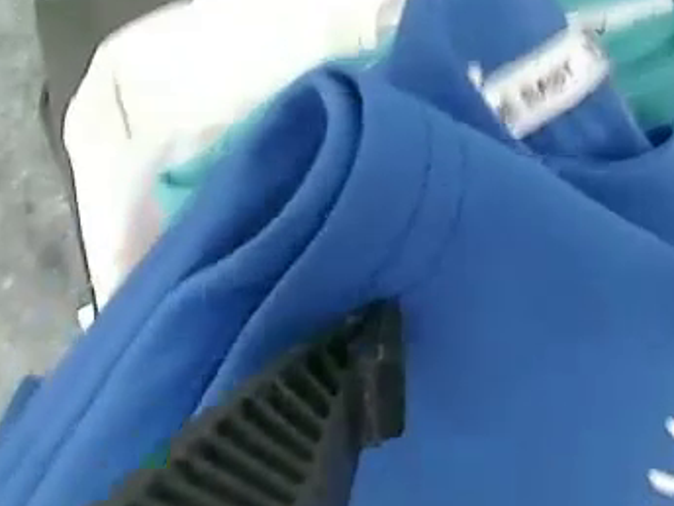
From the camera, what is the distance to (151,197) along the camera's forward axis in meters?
0.21

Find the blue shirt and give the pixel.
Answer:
(610, 365)

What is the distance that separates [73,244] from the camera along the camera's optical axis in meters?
0.26

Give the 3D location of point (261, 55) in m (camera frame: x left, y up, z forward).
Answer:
(0.018, 0.046, 0.210)

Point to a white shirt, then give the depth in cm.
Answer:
(267, 10), 21.4 cm

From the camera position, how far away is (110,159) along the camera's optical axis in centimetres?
21.0

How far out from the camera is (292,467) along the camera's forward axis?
10.0 centimetres

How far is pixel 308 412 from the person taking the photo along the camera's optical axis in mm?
108

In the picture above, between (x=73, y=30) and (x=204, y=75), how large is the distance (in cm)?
6.3

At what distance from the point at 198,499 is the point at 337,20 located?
0.14m

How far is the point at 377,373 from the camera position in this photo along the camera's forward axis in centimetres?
11.8

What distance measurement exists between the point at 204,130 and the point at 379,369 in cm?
10.5

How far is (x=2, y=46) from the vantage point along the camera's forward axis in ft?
0.85

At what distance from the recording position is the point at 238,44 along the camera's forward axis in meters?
0.21

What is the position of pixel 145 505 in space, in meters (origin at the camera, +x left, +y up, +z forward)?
(0.018, -0.024, 0.092)
